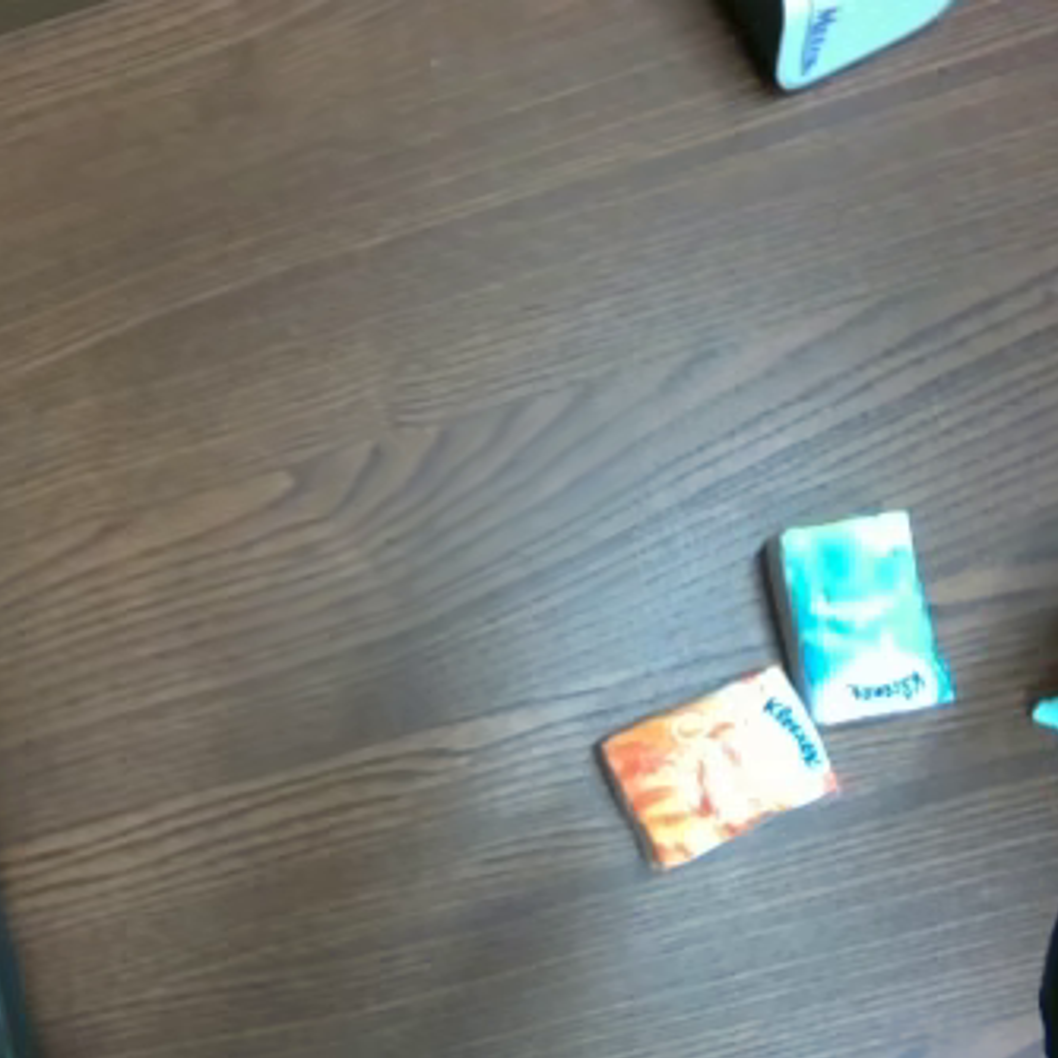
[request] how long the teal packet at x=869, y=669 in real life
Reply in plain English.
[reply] Maybe 7.3 centimeters.
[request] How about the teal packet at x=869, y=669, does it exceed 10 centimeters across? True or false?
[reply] False.
